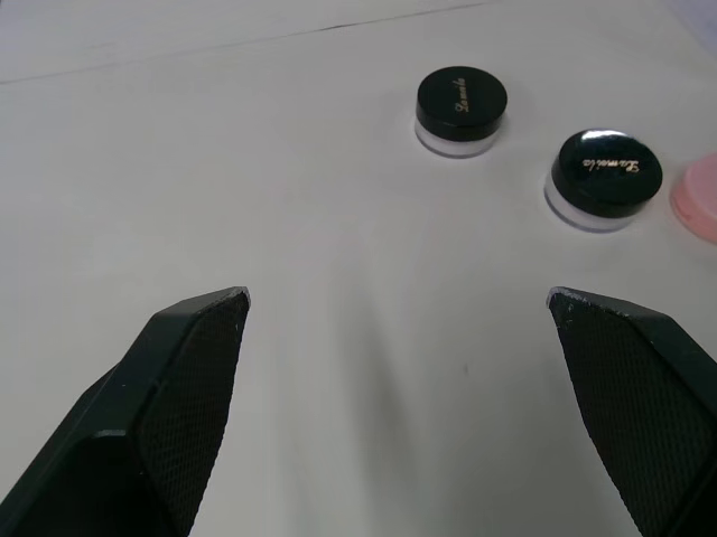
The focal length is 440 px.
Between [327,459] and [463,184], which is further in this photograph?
[463,184]

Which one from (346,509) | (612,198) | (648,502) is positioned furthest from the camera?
(612,198)

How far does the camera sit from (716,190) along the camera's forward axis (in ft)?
0.726

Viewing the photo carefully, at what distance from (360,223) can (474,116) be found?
8.8cm

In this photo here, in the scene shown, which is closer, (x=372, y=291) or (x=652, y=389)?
(x=652, y=389)

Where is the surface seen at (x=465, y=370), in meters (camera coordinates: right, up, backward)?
(0.047, -0.047, -0.195)

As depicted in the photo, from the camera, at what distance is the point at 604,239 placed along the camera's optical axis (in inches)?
8.92

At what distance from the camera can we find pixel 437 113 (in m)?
0.249

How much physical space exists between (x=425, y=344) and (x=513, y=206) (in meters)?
0.094

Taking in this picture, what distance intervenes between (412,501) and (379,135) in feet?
0.656

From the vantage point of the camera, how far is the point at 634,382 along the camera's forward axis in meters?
0.070

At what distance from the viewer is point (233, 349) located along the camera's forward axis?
0.296 feet

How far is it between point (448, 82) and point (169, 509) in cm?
25.6

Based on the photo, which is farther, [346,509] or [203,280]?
[203,280]

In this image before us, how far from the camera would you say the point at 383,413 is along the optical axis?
0.631 feet

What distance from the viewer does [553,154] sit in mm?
256

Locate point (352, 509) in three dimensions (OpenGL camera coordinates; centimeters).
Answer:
(-0.2, -9.7, -17.3)

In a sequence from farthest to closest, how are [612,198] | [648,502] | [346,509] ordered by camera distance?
1. [612,198]
2. [346,509]
3. [648,502]

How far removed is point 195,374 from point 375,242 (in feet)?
0.565

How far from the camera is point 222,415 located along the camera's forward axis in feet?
0.270

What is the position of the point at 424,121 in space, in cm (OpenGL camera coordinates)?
(3.8, 8.3, -25.5)

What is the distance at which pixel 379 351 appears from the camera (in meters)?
0.206

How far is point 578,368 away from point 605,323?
0.013m
